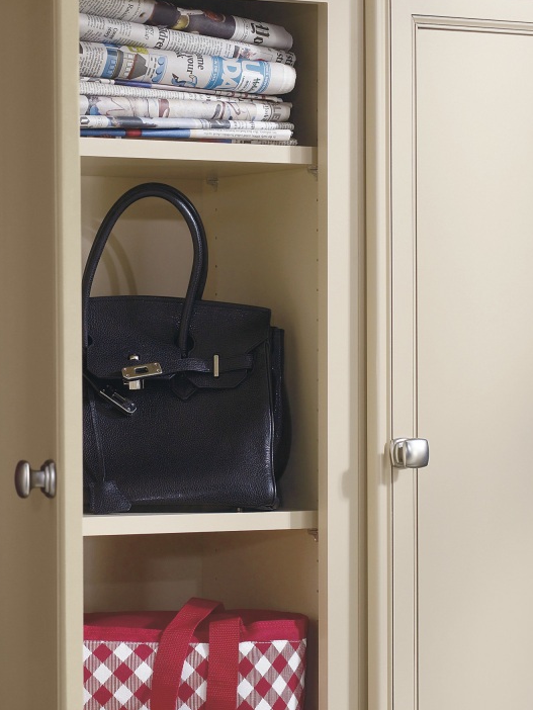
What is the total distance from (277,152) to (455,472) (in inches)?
19.4

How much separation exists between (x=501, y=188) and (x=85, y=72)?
0.60 meters

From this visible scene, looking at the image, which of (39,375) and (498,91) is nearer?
(39,375)

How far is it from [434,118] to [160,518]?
65 cm

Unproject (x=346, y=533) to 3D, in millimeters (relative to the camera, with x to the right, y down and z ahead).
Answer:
(104, 234, 2126)

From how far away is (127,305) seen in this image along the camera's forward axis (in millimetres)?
2105

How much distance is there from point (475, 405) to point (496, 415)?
33mm

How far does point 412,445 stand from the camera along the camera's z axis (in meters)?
2.12

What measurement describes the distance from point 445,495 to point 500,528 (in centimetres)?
10

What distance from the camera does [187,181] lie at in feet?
7.77

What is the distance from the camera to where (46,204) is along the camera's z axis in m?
1.66

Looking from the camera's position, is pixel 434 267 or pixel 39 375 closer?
pixel 39 375

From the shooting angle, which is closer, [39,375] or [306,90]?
[39,375]

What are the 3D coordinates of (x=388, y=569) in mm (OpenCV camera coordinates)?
(160, 282, 2133)

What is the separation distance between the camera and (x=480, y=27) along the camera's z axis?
2175 millimetres

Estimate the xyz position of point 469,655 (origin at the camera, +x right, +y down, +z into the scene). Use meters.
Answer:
(0.27, 0.40, 2.19)

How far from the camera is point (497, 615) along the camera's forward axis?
2208 mm

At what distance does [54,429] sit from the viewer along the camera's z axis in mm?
1632

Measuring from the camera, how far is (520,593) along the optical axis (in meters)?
2.22

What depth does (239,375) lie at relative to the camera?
6.93ft

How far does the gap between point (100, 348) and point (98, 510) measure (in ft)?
0.68
